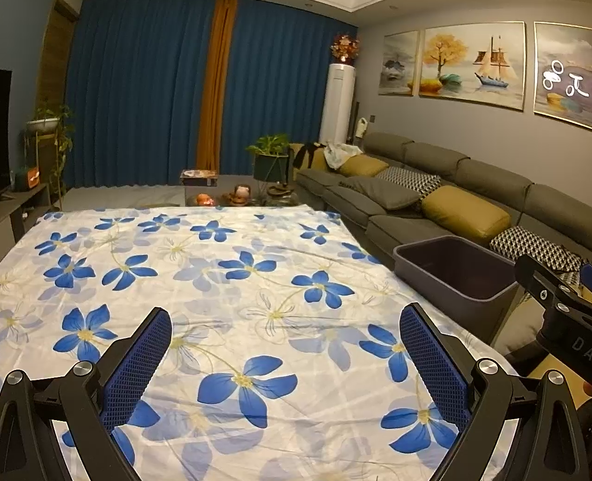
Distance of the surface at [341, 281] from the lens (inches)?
18.8 inches

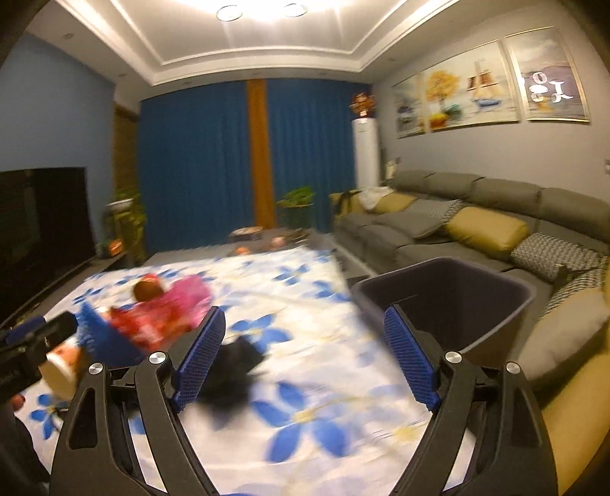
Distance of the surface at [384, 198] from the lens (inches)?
96.7 inches

